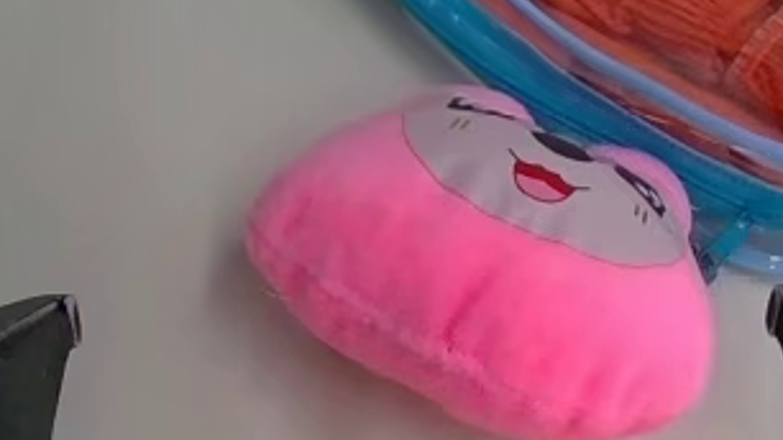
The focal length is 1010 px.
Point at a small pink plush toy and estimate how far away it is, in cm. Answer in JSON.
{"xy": [500, 264], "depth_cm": 17.9}
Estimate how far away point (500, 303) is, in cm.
17.7
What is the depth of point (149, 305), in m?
0.218
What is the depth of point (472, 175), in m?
0.189
